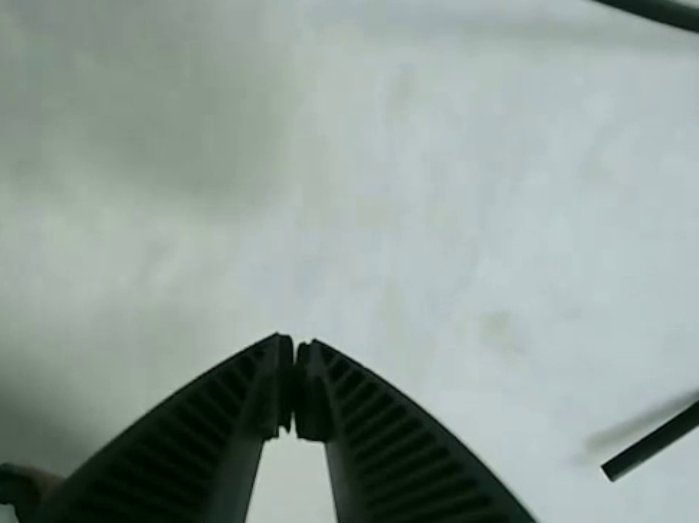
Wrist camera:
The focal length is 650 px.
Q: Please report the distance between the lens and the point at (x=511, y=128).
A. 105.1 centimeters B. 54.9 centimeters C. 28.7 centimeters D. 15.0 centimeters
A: D.
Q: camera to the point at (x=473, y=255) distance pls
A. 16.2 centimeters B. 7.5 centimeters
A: A.
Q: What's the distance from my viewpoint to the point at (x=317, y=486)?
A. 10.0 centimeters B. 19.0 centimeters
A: B.
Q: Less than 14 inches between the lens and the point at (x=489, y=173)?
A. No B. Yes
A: B.
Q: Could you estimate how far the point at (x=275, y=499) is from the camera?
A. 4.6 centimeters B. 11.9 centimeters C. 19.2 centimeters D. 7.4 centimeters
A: C.
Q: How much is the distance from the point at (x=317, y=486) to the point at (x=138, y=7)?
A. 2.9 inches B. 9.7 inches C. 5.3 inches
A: C.
